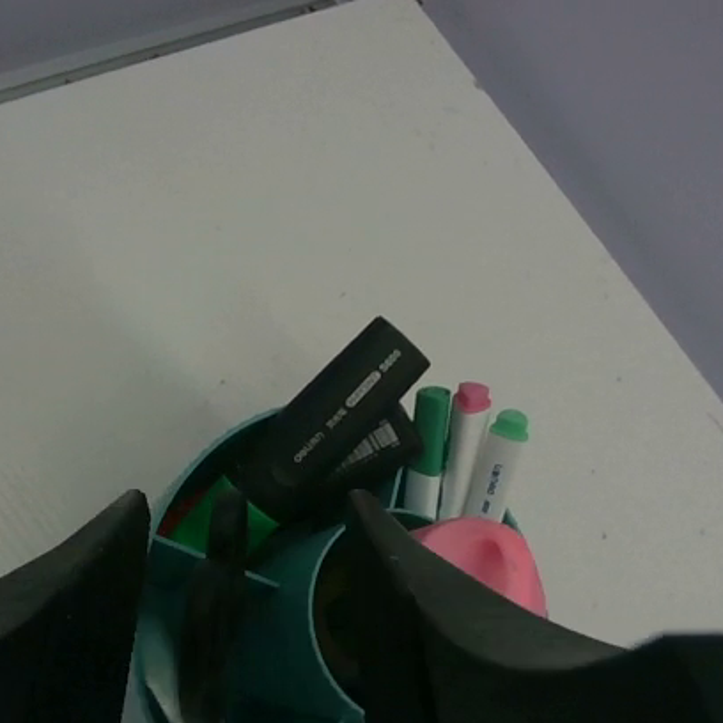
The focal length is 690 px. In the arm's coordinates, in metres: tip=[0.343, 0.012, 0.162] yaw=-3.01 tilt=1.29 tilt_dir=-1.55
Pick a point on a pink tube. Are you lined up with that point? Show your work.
Pink tube: pixel (488, 559)
Going straight down, the gripper lands at: (161, 602)
Offset right in the picture ~ 0.061 m
Offset up in the picture ~ 0.001 m
Picture right, in the arm's axes = (cos(yaw), sin(yaw)) = (cos(-3.01), sin(-3.01)) = (-0.991, -0.131)
Picture up, in the arm's axes = (-sin(yaw), cos(yaw)) = (0.131, -0.991)
Move = offset right * picture right + offset up * picture up = 0.061 * (-0.991, -0.131) + 0.001 * (0.131, -0.991) = (-0.060, -0.009) m
Target = tip + move = (0.343, 0.012) + (-0.060, -0.009) = (0.283, 0.003) m
Length of the move = sqrt((-0.060)**2 + (-0.009)**2) = 0.061 m
Lined up (within 0.02 m)? 0.061 >= 0.02, so no
